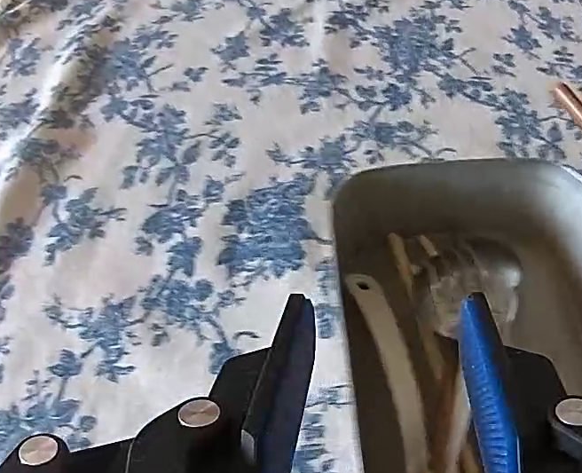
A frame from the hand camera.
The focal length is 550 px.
Of the two, the point at (304, 326) and the point at (292, 76), the one nearest the camera is the point at (304, 326).
The distance between the lens and the point at (367, 108) is 35 centimeters.
Of the point at (126, 264) and the point at (281, 418), nearest the camera position is the point at (281, 418).
The estimated depth of the point at (473, 236) from the camera is 27 centimeters.
